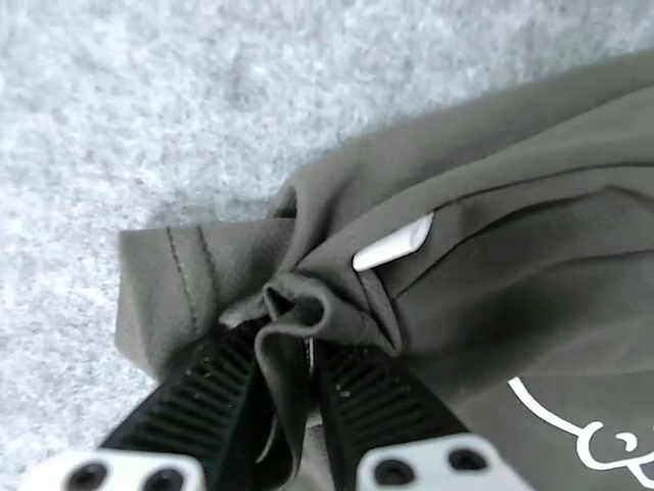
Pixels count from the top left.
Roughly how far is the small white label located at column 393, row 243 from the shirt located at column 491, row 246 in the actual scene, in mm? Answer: 30 millimetres
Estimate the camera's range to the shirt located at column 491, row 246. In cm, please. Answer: 13 centimetres
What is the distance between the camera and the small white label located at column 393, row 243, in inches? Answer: 5 inches
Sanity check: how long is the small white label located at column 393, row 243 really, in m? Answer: 0.02 metres
